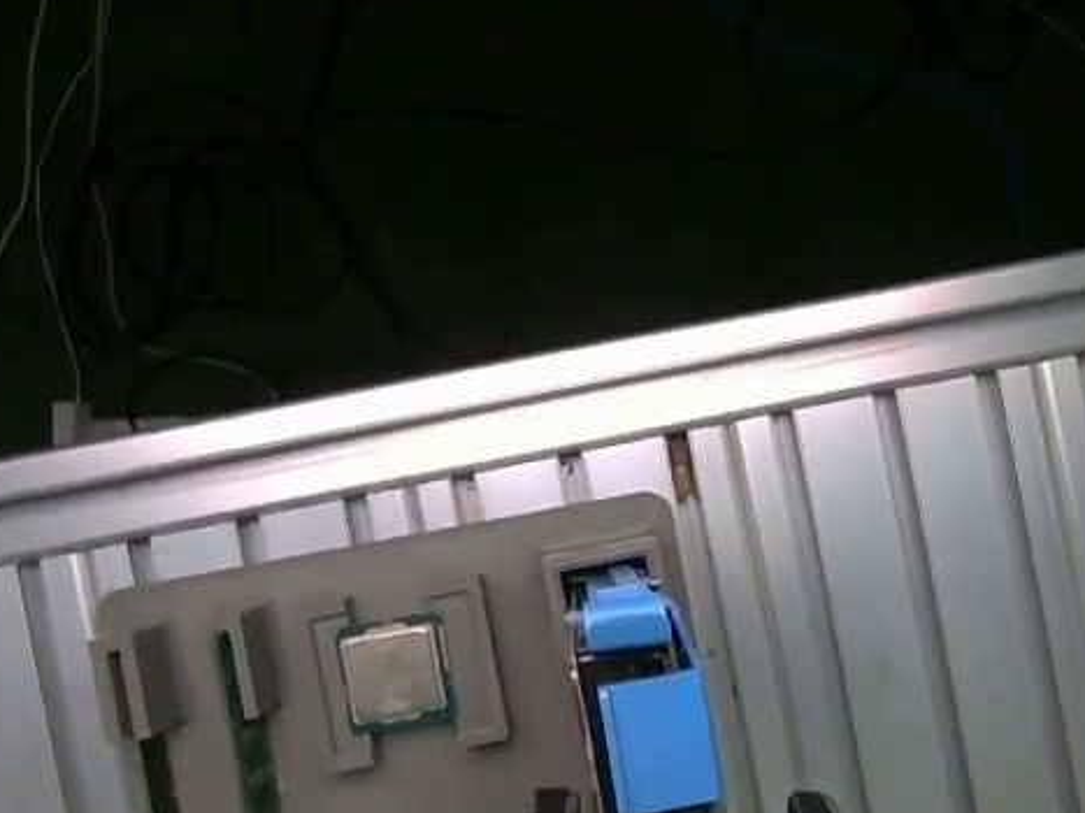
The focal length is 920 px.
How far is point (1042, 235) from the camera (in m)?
1.21
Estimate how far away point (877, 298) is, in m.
0.34
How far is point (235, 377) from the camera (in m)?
1.17
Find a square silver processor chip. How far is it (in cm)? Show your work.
Position in the image: (393, 660)
Edges: (386, 626), (403, 724)
Size in the image = sqrt((403 - 386)^2 + (724 - 626)^2) = 99 px
Real size: about 3.5 cm
Depth = focal length * real size / size in the image = 920 * 3.5 / 99 = 32.5 cm
